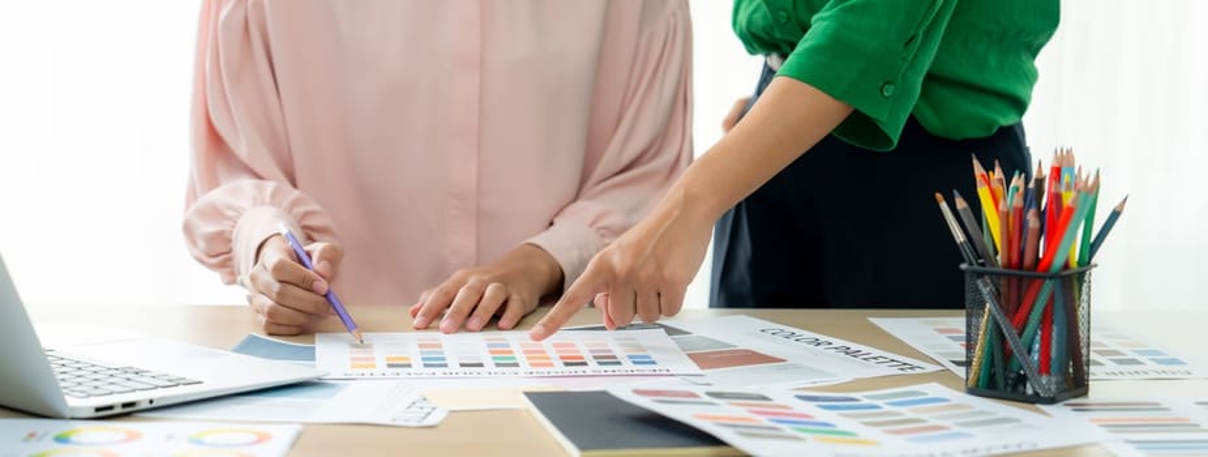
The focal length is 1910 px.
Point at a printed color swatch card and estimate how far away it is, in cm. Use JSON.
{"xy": [500, 354], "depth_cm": 150.2}
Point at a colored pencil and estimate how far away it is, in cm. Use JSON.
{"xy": [988, 201], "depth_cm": 136.6}
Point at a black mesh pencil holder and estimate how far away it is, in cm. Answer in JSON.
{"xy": [1027, 333], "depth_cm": 134.3}
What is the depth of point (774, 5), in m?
1.776
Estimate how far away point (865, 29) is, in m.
1.517
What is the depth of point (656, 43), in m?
1.931
